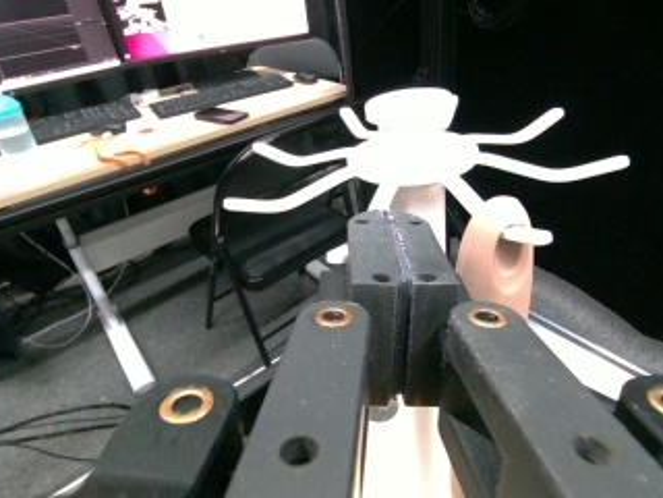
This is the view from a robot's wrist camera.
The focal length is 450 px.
- Along the viewing direction, how far away is point [255, 59]?
- 186 centimetres
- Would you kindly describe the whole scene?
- A black gripper with brass-coloured fittings fills the foreground, facing a white stand with branching arms and a pinkish-tan object with a hole hanging from one of them. To the left is a light wooden desk with monitors, keyboards and a phone, and a black folding chair stands on the grey carpet beside it. The background on the right is mostly dark.
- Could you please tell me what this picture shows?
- A dark robot gripper points toward a white stand with several curved arms, with a desk and a folding chair in the background.
- Please compute the straight-line distance between point [199, 347] and the rack at [413, 156].
- 160 centimetres
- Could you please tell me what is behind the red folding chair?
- The folding chair is actually black, and a desk stands behind it.
- Next: the rack at [413, 156] or point [23, 25], which is closer to the camera?
- the rack at [413, 156]
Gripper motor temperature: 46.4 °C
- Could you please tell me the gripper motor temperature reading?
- 46.4 °C
